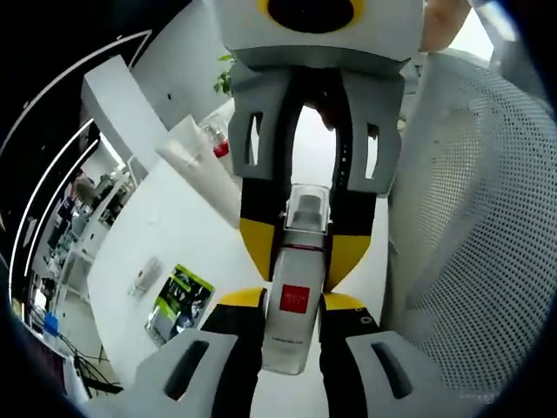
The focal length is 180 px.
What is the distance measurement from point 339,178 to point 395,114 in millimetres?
43

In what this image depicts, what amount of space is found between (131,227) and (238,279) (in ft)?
1.932

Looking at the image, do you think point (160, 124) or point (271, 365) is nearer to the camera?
point (271, 365)

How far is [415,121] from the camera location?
0.168m

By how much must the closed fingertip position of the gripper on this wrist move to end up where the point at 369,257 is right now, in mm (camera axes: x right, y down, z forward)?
(102, 4, 67)

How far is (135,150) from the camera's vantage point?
1902mm

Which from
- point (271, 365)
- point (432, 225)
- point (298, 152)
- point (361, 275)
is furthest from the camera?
point (298, 152)

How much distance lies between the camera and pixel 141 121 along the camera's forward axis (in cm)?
190.4

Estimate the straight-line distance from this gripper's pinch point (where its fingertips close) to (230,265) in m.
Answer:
0.158

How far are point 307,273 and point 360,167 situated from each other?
0.201 feet

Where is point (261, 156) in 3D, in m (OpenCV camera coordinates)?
(-0.010, -0.026, 0.087)

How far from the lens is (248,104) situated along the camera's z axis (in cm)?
7.9

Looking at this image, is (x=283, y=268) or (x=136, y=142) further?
(x=136, y=142)

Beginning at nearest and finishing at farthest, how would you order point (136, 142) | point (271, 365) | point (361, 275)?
point (271, 365)
point (361, 275)
point (136, 142)

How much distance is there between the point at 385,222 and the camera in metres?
0.209

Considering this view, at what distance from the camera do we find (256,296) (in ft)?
0.308

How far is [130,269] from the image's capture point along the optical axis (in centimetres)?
36.1

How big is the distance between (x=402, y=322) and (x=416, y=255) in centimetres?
7.1

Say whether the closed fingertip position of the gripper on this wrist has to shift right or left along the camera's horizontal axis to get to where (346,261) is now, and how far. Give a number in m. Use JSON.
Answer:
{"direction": "right", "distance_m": 0.038}

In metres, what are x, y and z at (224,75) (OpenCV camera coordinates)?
(-0.320, -0.741, 0.786)

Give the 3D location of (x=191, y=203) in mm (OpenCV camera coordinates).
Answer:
(-228, -16, 424)

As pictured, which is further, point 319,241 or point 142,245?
point 142,245

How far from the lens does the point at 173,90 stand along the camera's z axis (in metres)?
2.231

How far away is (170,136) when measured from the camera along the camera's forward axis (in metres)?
0.156

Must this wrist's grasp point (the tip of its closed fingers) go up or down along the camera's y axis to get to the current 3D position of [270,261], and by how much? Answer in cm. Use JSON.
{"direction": "up", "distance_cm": 2.0}

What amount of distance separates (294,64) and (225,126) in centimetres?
17.7

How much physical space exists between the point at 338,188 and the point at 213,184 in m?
0.164
